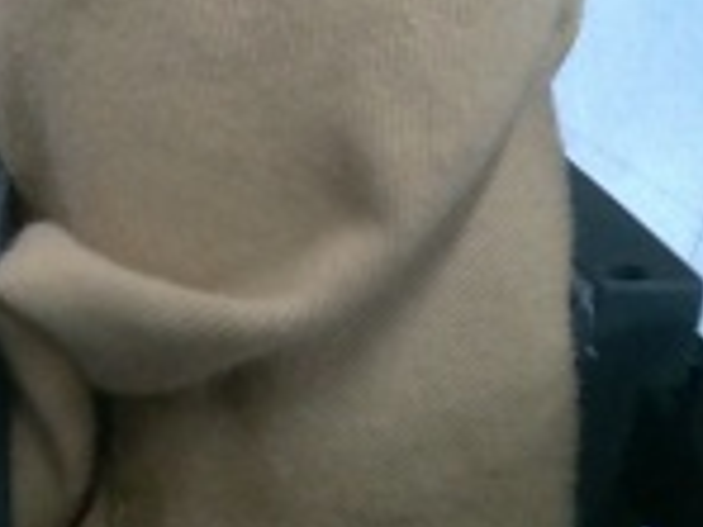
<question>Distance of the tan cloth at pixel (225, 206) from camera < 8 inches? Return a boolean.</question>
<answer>True</answer>
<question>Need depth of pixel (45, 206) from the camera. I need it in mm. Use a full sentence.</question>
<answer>Along the camera's viewing axis, pixel (45, 206) is 89 millimetres out.</answer>
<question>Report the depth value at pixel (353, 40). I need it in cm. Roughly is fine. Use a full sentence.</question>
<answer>Pixel (353, 40) is at a depth of 8 centimetres.</answer>
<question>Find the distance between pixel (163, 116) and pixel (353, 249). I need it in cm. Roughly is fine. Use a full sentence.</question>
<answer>The real-world distance between pixel (163, 116) and pixel (353, 249) is approximately 2 centimetres.</answer>
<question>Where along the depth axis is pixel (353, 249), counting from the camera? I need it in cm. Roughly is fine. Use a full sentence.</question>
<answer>Measured from the camera, pixel (353, 249) is 8 centimetres away.</answer>
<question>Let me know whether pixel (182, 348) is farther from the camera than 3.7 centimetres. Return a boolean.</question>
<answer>True</answer>
